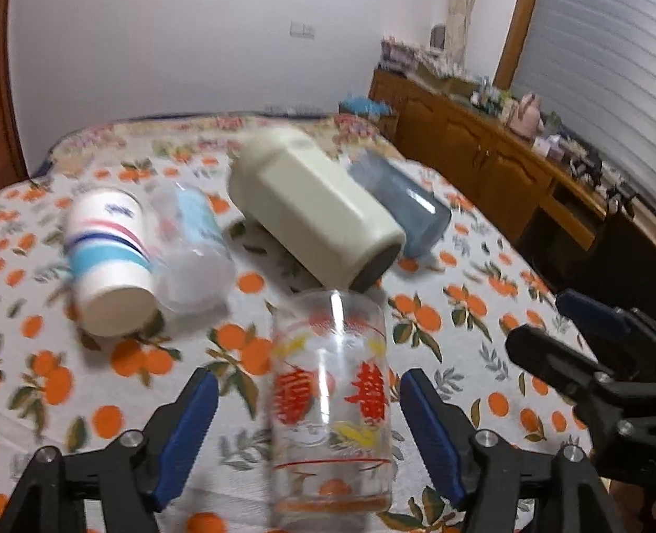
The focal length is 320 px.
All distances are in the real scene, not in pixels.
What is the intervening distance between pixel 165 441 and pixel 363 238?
16.2 cm

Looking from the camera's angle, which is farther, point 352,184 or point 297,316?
point 352,184

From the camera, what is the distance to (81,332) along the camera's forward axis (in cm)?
16.7

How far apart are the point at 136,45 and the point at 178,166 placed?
179.9cm

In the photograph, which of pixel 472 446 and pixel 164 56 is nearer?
pixel 472 446

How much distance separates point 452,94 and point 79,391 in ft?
6.426

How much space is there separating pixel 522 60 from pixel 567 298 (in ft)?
6.814

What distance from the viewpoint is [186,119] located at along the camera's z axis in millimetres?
1166

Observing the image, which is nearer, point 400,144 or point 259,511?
point 259,511

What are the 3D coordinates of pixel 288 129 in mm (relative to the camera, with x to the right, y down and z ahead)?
(-31, -113, 246)

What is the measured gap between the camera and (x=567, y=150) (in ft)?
4.038

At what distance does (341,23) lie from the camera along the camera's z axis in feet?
5.620

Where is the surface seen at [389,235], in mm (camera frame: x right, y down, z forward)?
(40, -20, 208)

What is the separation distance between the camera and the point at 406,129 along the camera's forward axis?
6.081ft

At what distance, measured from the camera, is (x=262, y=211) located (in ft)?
0.778

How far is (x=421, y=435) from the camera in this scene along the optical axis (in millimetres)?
86

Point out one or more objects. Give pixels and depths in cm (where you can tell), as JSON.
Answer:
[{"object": "blue-grey tumbler", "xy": [405, 202], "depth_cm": 27.6}, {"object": "orange-print cloth", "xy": [25, 414]}, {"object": "cream octagonal cup", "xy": [314, 215], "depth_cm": 21.2}, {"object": "striped paper cup", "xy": [109, 262], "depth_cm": 15.2}, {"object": "clear plastic cup", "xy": [193, 251]}]

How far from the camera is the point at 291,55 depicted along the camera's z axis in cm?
178.1
